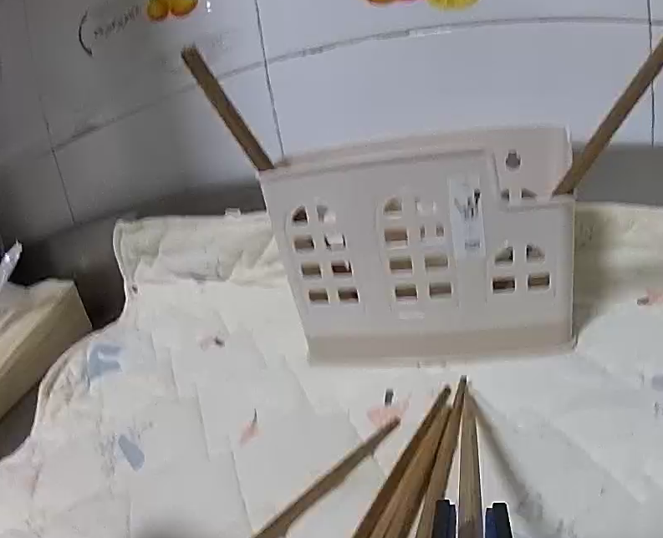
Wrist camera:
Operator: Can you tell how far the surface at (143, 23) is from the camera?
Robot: 48.2 cm.
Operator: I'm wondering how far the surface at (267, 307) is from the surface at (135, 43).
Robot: Roughly 32.8 cm in a straight line.
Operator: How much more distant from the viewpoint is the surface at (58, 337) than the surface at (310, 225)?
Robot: Approximately 22.6 cm.
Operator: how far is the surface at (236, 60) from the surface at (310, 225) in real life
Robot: About 24.3 cm.
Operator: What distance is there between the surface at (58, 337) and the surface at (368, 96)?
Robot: Approximately 43.1 cm.
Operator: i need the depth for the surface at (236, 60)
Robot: I'd say 46.9 cm.
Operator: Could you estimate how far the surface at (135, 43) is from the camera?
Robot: Estimated at 49.5 cm.
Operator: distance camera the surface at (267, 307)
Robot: I'd say 47.4 cm.
